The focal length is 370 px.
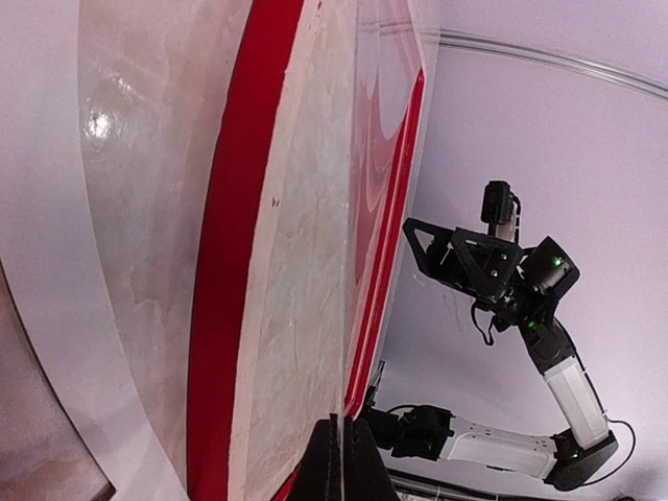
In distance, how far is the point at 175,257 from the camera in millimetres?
107

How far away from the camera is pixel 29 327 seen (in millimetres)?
59

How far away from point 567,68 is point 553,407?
0.754 m

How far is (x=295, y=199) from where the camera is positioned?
0.183m

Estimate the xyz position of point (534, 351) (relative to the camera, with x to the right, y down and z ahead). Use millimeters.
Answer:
(263, 132, 426)

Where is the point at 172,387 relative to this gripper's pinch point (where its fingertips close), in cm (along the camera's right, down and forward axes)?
(-5.8, -0.3, 2.0)

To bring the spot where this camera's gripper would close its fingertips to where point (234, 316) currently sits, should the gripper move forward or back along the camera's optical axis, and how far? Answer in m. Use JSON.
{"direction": "forward", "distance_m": 0.022}

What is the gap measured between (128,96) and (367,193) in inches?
10.10

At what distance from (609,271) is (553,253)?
36.5 centimetres

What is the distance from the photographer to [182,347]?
0.383 ft

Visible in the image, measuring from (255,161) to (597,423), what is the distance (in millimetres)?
568

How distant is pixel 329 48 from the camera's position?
0.584 feet

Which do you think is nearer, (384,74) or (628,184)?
(384,74)

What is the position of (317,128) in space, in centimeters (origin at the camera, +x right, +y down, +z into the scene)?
(-0.9, -6.5, 18.9)

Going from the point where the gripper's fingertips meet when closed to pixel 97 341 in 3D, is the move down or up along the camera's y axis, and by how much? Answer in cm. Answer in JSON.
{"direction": "up", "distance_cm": 2.7}

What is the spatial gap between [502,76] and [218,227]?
0.798 m

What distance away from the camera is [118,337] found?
8.7 cm

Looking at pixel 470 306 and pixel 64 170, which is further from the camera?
pixel 470 306

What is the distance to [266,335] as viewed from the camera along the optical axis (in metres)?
0.183

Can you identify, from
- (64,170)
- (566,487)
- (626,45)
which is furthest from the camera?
(626,45)

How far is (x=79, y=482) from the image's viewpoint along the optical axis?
7.2 cm

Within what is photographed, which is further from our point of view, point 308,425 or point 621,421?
point 621,421

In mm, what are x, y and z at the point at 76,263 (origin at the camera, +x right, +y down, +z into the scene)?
(-60, 3, 71)

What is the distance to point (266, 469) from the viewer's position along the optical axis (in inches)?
8.54

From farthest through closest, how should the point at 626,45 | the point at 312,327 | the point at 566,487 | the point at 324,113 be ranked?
the point at 626,45 > the point at 566,487 > the point at 312,327 > the point at 324,113

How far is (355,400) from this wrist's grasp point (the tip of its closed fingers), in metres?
0.366

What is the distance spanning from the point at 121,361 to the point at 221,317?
38 mm
